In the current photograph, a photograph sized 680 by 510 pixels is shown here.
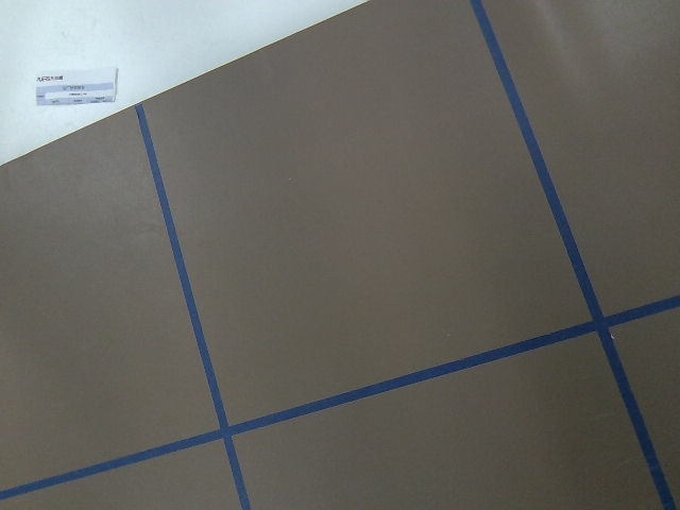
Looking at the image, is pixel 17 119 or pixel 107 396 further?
pixel 17 119

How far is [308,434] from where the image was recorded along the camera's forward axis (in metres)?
0.529

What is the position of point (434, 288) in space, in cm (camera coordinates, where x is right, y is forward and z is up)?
(9.7, 50.9, -3.2)

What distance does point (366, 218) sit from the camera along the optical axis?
1.737 feet

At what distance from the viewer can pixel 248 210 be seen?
1.839 feet

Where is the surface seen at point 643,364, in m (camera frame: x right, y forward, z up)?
(0.285, 0.461, -0.101)

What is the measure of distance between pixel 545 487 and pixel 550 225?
0.830 feet

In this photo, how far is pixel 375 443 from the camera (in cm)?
51.2

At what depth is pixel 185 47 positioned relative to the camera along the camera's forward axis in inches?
28.09

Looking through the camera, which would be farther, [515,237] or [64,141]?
[64,141]

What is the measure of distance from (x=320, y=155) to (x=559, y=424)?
36.6 centimetres

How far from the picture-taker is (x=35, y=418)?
606 millimetres

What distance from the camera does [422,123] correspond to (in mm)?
523

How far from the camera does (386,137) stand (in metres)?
0.531

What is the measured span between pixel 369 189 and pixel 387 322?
14.3cm

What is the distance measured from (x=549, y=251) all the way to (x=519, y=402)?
0.151m

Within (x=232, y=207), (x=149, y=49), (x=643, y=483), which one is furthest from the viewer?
(x=149, y=49)

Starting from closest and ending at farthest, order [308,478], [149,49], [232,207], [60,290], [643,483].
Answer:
1. [643,483]
2. [308,478]
3. [232,207]
4. [60,290]
5. [149,49]

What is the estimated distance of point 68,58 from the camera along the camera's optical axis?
2.486ft

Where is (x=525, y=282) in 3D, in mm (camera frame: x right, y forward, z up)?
(184, 490, -25)

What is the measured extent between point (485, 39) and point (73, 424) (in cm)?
64.2

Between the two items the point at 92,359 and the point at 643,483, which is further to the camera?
the point at 92,359

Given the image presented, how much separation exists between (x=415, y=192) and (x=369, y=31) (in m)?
0.188
